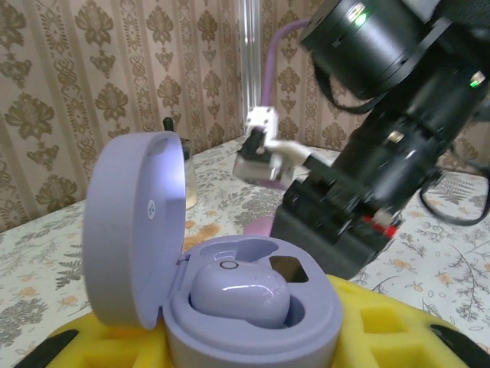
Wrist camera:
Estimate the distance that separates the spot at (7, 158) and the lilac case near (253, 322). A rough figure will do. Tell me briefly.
My estimate is 22 inches.
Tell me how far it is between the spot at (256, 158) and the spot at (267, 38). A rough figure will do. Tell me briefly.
Just about 28 inches.
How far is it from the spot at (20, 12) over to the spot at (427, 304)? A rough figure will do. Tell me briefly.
~26 inches
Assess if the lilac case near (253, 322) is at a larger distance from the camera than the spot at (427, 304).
No.
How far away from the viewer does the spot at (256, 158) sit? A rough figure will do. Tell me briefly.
9 inches, roughly.
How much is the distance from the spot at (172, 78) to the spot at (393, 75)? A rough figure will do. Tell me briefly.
approx 23 inches
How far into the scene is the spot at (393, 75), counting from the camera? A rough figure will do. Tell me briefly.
7 inches or so.
